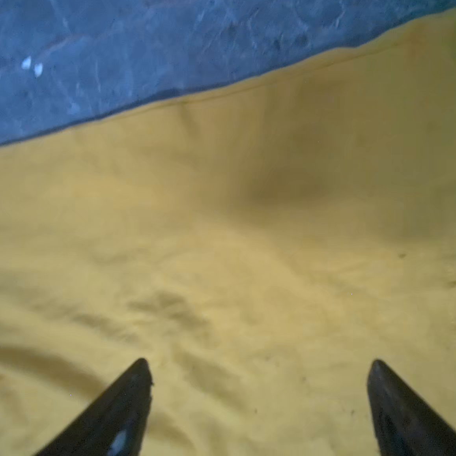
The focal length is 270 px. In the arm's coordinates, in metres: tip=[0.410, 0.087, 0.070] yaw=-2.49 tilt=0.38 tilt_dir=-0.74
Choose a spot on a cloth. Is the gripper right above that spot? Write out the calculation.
Cloth: at (247, 233)
Spot straight below the gripper: (274, 306)
Offset right in the image ~ -0.016 m
Offset up in the image ~ 0.039 m
Image right, in the arm's axes = (cos(yaw), sin(yaw)) = (cos(-2.49), sin(-2.49)) = (-0.795, -0.606)
Image up, in the arm's axes = (-sin(yaw), cos(yaw)) = (0.606, -0.795)
Move = offset right * image right + offset up * image up = -0.016 * (-0.795, -0.606) + 0.039 * (0.606, -0.795) = (0.036, -0.021) m
Goal = tip + move = (0.410, 0.087) + (0.036, -0.021) = (0.446, 0.066) m
Length of the move = sqrt(0.036**2 + (-0.021)**2) = 0.042 m
Lined up (within 0.02 m)? 0.042 >= 0.02, so no
